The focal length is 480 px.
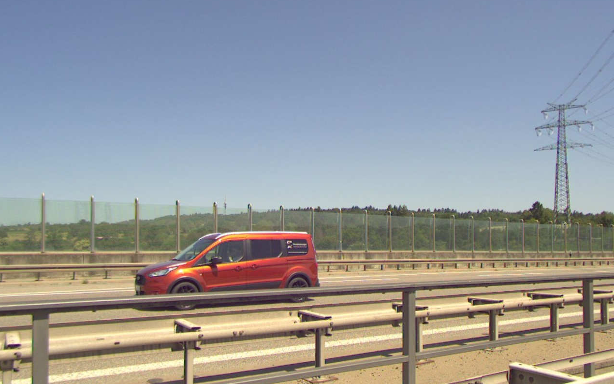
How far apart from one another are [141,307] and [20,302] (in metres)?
3.58

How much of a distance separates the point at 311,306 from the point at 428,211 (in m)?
24.1

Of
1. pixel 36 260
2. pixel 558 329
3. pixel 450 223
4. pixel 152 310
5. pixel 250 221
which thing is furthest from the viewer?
pixel 450 223

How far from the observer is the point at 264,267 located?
11.9 meters

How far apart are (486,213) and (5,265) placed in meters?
31.4

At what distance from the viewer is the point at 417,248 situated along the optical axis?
32.2 m

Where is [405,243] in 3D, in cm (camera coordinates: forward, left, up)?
(3203, -660, -332)

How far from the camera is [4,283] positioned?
17543 millimetres

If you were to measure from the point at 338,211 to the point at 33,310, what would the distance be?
2048cm

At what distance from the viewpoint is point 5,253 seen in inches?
757

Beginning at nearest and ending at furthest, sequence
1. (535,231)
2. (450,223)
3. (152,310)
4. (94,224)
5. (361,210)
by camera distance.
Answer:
(152,310), (94,224), (361,210), (450,223), (535,231)

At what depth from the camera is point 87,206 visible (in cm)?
2126

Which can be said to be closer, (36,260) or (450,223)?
(36,260)

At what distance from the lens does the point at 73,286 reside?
16.5m

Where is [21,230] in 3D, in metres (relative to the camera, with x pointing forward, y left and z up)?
(19.76, 12.17, -1.59)

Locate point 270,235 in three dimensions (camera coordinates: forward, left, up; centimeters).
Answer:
(1314, 103, -117)

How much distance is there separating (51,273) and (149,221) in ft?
114

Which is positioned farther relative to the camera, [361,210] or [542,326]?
[361,210]

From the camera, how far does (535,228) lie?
39.7 m

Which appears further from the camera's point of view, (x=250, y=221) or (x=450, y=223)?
(x=450, y=223)

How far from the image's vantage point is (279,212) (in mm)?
27004

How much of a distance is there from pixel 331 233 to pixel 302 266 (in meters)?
1.37

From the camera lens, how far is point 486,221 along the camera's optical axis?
1431 inches
